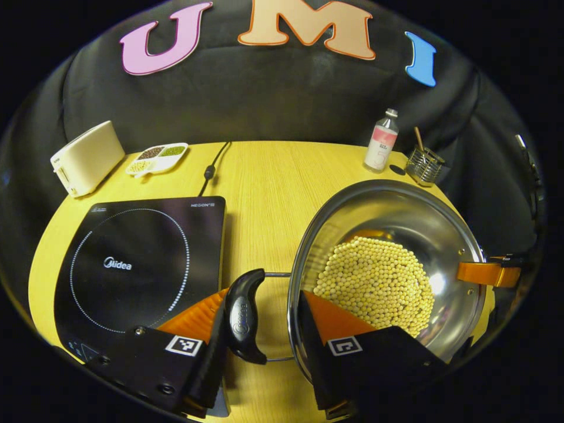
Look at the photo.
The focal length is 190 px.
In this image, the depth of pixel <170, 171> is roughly 14.7 inches.
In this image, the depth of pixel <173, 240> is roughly 7.4 inches.
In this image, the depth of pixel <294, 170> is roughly 15.5 inches.
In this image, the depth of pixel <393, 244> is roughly 8.0 inches.
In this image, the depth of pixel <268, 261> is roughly 9.2 inches.
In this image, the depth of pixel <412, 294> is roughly 6.3 inches.
